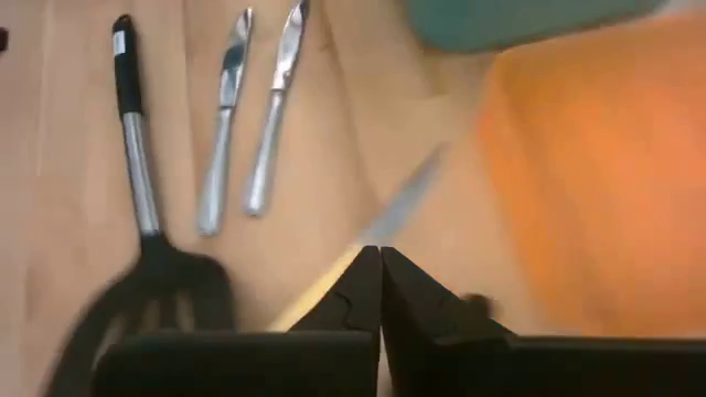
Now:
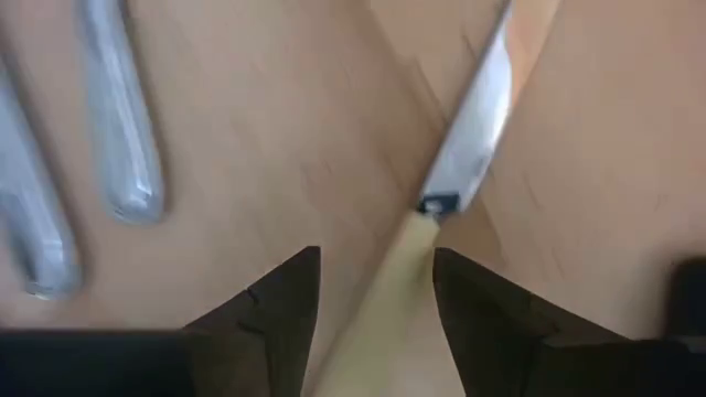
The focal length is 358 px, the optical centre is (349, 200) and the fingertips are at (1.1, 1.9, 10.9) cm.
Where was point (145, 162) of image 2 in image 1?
[261, 189]
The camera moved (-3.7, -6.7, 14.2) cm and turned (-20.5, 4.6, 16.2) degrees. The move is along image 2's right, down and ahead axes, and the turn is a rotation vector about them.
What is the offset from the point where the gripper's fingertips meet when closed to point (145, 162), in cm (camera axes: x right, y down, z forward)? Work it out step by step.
In image 1: (261, 189)
Lens distortion: small
Corrected for the turn = (261, 189) rotated by (20.5, -4.6, -16.2) degrees = (204, 86)
Parallax in y = 86 − 162 = -76 px
Pixels from centre = 86 − 200 = -114 px
Depth = (focal length × move down − pixels from centre × move ahead) / parallax = (358 × (-6.7) − (-114) × 14.2) / (-76) = (-2398.6 − (-1618.8)) / (-76) = -779.8 / (-76) = 10.3 cm
Right of the camera = (x − centre x) × depth / focal length = (145 − 349) × 10.3 / 358 = -5.9 cm
Down from the camera = (y − centre y) × depth / focal length = (162 − 200) × 10.3 / 358 = -1.1 cm
Offset = (right, down, depth) − fingertips = (-5.9, -1.1, 10.3) − (1.1, 1.9, 10.9) = (-7.0, -3.0, -0.6) cm
Between the fingers? no
